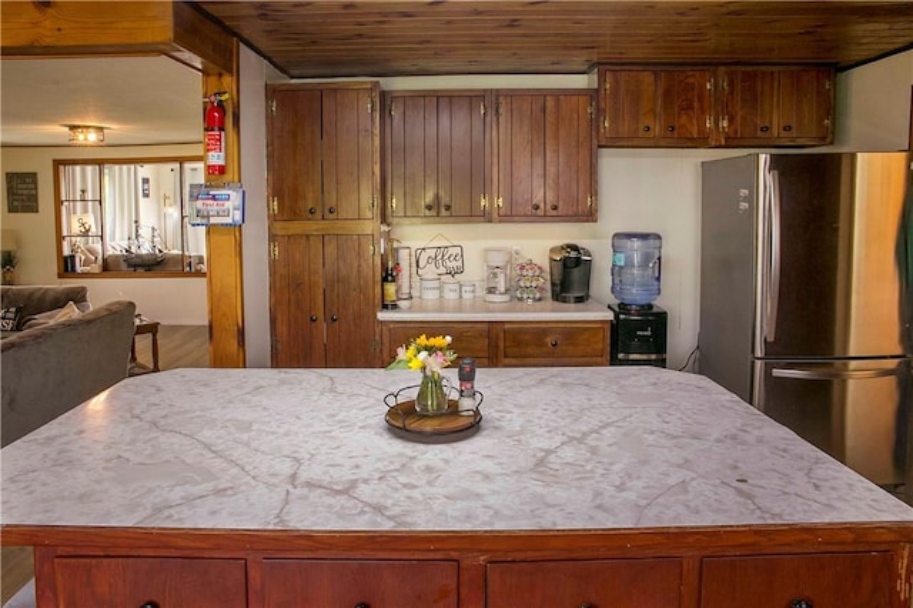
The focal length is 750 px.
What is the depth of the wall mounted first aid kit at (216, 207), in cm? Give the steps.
Edge pixels: (188, 205), (245, 205)
Real size ≈ 26.6 cm
Apparent size = 245 - 188 = 57 px
Distance = focal length × real size / apparent size = 750 × 26.6 / 57 = 350.0 cm
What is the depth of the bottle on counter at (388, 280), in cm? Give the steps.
Edge pixels: (387, 258), (388, 308)
Real size ≈ 28.4 cm
Apparent size = √((388 - 387)² + (308 - 258)²) = 50 px
Distance = focal length × real size / apparent size = 750 × 28.4 / 50 = 426.0 cm
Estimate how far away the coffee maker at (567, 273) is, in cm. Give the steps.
Edge pixels: (570, 243), (570, 303)
Real size ≈ 35.0 cm
Apparent size = 303 - 243 = 60 px
Distance = focal length × real size / apparent size = 750 × 35.0 / 60 = 437.5 cm
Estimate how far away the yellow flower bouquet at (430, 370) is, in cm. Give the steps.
Edge pixels: (422, 333), (422, 414)
Real size ≈ 20.5 cm
Apparent size = 414 - 333 = 81 px
Distance = focal length × real size / apparent size = 750 × 20.5 / 81 = 189.8 cm
